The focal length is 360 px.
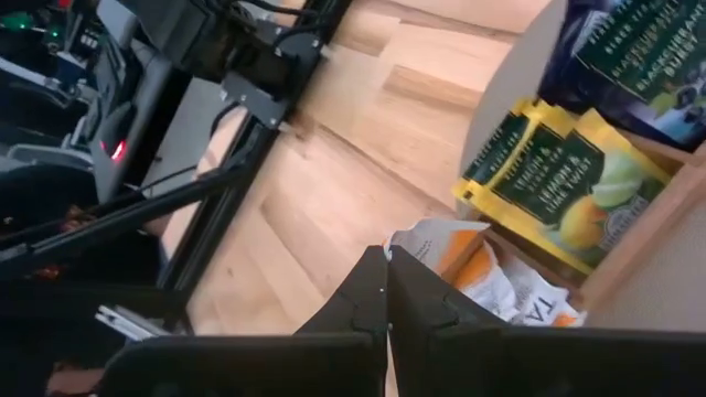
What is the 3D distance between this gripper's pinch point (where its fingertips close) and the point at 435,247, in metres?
0.027

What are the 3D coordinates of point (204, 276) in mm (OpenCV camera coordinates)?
(-209, 109, 514)

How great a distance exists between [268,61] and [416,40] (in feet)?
0.596

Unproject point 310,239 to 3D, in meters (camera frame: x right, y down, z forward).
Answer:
(-0.042, 0.041, 0.382)

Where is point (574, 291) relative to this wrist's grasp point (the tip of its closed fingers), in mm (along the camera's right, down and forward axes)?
(95, 24, 58)

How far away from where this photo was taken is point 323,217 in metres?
0.378

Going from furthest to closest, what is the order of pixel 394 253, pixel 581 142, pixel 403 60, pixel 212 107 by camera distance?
pixel 212 107
pixel 403 60
pixel 581 142
pixel 394 253

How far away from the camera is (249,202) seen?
484mm

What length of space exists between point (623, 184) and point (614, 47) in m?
0.067

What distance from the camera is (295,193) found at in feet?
1.382

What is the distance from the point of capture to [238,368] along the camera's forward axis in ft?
0.115

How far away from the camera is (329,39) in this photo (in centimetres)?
45.3

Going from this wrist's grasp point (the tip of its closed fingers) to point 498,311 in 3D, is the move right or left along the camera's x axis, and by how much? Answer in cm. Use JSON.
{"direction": "right", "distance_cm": 6.2}

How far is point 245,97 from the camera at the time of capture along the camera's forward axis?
514 mm

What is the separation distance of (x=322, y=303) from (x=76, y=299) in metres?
0.319

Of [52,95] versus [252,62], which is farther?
[52,95]

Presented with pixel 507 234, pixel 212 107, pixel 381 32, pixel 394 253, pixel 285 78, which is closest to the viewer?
pixel 394 253

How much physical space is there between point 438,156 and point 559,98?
12.0 centimetres

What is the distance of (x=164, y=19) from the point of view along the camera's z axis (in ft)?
1.175

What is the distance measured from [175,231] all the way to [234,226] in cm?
18.3

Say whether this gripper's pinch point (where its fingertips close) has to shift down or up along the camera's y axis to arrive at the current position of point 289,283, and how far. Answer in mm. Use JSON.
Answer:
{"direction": "down", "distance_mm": 71}

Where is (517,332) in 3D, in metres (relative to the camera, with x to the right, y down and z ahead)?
(0.018, 0.014, 0.038)

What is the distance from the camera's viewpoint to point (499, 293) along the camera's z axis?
176mm

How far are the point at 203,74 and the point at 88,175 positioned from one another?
0.814 metres

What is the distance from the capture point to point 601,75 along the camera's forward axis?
177 mm

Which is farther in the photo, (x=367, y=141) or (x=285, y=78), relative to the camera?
(x=285, y=78)

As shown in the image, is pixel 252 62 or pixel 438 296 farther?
pixel 252 62
